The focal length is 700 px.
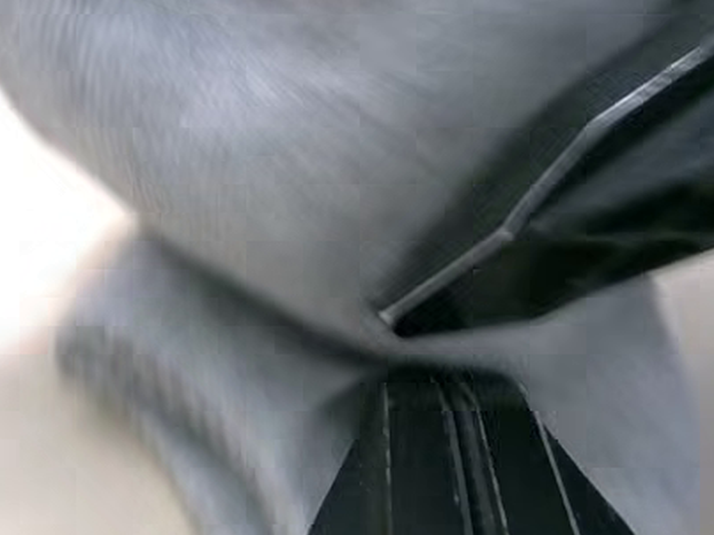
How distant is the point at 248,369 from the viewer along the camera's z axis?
0.303 feet

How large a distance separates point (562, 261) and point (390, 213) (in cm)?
1.8

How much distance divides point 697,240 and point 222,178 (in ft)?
0.166

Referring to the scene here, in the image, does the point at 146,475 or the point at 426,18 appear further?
the point at 146,475

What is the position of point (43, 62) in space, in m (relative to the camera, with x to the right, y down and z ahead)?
(-0.034, -0.022, 0.077)

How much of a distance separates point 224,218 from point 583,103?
0.126 ft

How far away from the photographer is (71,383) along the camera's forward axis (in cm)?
10.6

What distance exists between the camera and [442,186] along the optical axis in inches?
2.87

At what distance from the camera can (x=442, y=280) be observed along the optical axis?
6.8 centimetres

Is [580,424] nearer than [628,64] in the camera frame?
No

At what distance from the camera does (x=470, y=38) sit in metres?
0.070

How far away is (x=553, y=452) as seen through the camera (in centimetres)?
7.0

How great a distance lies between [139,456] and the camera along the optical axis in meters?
0.097

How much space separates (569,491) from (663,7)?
0.048 m

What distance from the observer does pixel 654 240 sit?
0.074 metres

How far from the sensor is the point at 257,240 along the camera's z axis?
0.077m

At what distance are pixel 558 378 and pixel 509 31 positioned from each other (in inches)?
1.78

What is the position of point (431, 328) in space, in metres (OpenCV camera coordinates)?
(0.008, 0.006, 0.073)

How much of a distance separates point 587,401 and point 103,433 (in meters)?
0.069

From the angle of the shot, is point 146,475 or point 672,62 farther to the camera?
point 146,475

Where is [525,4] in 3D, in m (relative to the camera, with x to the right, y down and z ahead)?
(0.016, -0.025, 0.069)
